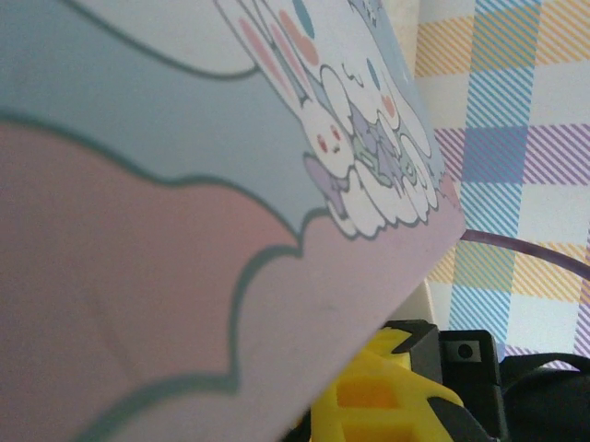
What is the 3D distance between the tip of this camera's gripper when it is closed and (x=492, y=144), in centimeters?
60.2

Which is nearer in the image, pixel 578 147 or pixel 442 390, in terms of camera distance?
pixel 442 390

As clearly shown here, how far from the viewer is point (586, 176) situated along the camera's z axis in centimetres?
51.9

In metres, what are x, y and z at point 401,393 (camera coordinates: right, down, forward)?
(0.020, 0.031, 0.064)

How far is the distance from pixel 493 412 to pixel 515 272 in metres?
0.52

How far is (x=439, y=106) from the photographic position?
23.94 inches

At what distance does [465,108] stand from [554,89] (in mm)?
120

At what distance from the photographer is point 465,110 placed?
589 mm

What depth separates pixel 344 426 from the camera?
5.6cm

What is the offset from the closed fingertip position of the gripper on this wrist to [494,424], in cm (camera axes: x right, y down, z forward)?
(7.7, 4.2, 4.4)

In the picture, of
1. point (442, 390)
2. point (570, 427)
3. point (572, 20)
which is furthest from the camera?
point (572, 20)

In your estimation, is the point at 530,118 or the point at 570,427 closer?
the point at 570,427

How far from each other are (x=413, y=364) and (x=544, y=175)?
1.867 ft

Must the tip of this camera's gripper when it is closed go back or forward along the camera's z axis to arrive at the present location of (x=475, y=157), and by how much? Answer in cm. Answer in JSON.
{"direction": "forward", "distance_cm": 49.5}

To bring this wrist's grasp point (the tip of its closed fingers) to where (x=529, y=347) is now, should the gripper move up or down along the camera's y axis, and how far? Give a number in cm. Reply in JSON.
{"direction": "down", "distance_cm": 16.5}

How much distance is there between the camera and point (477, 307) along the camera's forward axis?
0.60 metres

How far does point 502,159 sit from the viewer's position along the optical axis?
1.867 ft

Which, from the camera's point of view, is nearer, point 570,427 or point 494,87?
point 570,427

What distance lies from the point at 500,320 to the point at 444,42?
469mm

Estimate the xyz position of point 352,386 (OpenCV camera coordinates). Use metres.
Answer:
(0.012, 0.032, 0.070)

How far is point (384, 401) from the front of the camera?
0.07 meters

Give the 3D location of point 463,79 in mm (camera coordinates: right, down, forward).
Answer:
(284, -233, 587)

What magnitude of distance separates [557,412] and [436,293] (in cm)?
46.8

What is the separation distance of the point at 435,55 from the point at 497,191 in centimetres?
24.8

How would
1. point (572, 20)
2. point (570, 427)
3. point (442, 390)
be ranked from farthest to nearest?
point (572, 20) > point (570, 427) > point (442, 390)

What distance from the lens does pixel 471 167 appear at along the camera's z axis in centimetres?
59.2

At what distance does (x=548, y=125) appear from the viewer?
53.6cm
